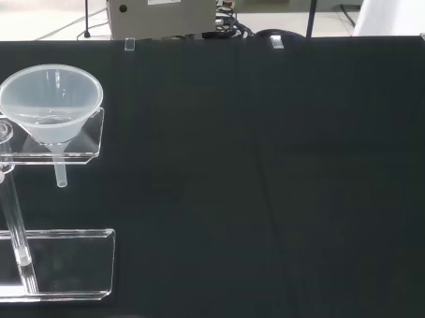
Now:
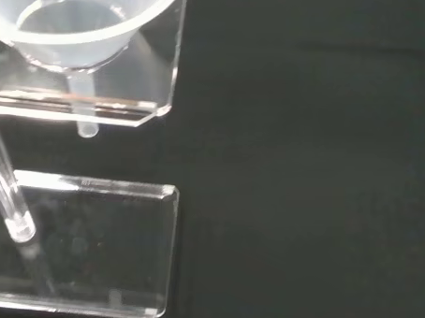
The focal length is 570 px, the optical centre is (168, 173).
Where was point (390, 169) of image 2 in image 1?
[239, 209]
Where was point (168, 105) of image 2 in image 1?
[96, 153]
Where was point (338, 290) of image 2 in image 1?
[210, 272]
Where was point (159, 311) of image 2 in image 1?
[107, 291]
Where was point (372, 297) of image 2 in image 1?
[229, 274]
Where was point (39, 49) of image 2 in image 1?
[42, 133]
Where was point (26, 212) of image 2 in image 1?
[26, 247]
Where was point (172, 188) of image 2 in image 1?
[111, 230]
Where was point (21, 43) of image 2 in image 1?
[36, 131]
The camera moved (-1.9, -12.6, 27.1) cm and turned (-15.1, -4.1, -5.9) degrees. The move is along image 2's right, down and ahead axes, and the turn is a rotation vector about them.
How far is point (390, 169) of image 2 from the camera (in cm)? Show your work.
Match in image 1: (239, 209)
Lens distortion: small
Corrected for the turn = (239, 209) rotated by (15.1, 4.1, 5.9) degrees = (286, 67)
Disparity in x = 286 − 390 = -104 px
Pixels from centre = 286 − 168 = 118 px
Depth = (focal length × move right − pixels from centre × move ahead) ÷ disparity = (570 × (-1.9) − 118 × 27.1) ÷ (-104) = (-1083 − 3197.8) ÷ (-104) = -4280.8 ÷ (-104) = 41.2 cm
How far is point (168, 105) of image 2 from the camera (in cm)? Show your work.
Match in image 1: (96, 153)
Lens distortion: small
Corrected for the turn = (96, 153) rotated by (15.1, 4.1, 5.9) degrees = (145, -7)
Disparity in y = -7 − 105 = -112 px
Pixels from centre = -7 − 173 = -180 px
Depth = (focal length × move down − pixels from centre × move ahead) ÷ disparity = (570 × (-12.6) − (-180) × 27.1) ÷ (-112) = (-7182 − (-4878)) ÷ (-112) = -2304 ÷ (-112) = 20.6 cm
